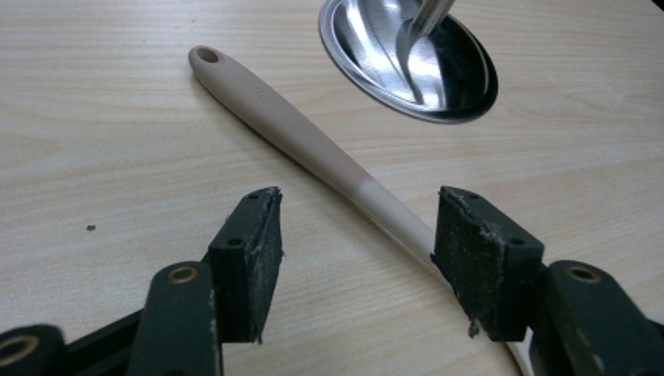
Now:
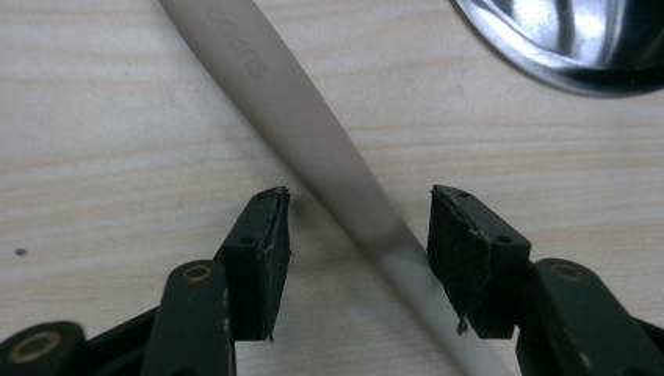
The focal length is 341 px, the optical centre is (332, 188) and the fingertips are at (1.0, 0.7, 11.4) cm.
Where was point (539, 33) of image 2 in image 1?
[404, 95]
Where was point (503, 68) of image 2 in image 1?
[392, 111]
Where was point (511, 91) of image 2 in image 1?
[400, 121]
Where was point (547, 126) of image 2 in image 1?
[425, 137]
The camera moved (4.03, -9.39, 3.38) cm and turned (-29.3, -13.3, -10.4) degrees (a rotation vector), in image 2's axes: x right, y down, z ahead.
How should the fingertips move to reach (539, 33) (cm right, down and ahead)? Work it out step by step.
Match in image 1: (404, 95)
Lens distortion: small
Without the rotation = (404, 95) rotated by (29.3, 13.3, 10.4) degrees = (584, -140)
Shift in y = -140 - 33 = -173 px
Pixels from centre = -140 - 188 = -328 px
Depth = (focal length * move down - pixels from centre * move ahead) / shift = (341 * (-9.39) - (-328) * 3.38) / (-173) = (-3201.99 - (-1108.64)) / (-173) = -2093.35 / (-173) = 12.1 cm
Right of the camera = (x - centre x) * depth / focal length = (539 - 332) * 12.1 / 341 = 7.3 cm
Down from the camera = (y - centre y) * depth / focal length = (33 - 188) * 12.1 / 341 = -5.5 cm
From the fingertips = (right, down, depth) - fingertips = (7.3, -5.5, 12.1) - (1.0, 0.7, 11.4) = (6.3, -6.2, 0.7) cm
Between the fingers? no
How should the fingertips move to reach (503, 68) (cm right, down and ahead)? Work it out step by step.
Match in image 1: (392, 111)
Lens distortion: small
Without the rotation = (392, 111) rotated by (29.3, 13.3, 10.4) degrees = (554, -110)
Shift in y = -110 - 68 = -178 px
Pixels from centre = -110 - 188 = -298 px
Depth = (focal length * move down - pixels from centre * move ahead) / shift = (341 * (-9.39) - (-298) * 3.38) / (-178) = (-3201.99 - (-1007.24)) / (-178) = -2194.75 / (-178) = 12.3 cm
Right of the camera = (x - centre x) * depth / focal length = (503 - 332) * 12.3 / 341 = 6.2 cm
Down from the camera = (y - centre y) * depth / focal length = (68 - 188) * 12.3 / 341 = -4.3 cm
From the fingertips = (right, down, depth) - fingertips = (6.2, -4.3, 12.3) - (1.0, 0.7, 11.4) = (5.2, -5.0, 0.9) cm
Between the fingers? no
